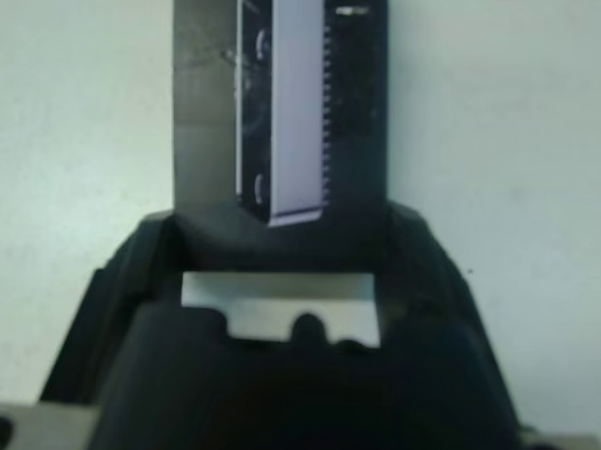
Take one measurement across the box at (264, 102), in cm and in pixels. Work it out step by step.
Real size ≈ 5.4 cm
Edge pixels: (174, 102), (385, 102)
Size in the image = 385 - 174 = 211 px
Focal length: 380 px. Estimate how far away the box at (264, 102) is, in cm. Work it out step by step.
Distance from the camera = focal length × real size / size in the image = 380 × 5.4 / 211 = 9.7 cm
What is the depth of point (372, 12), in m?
0.094
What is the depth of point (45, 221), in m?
0.122
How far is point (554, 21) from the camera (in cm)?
13.7
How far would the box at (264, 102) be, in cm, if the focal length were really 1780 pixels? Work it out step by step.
Distance from the camera = focal length × real size / size in the image = 1780 × 5.4 / 211 = 45.6 cm
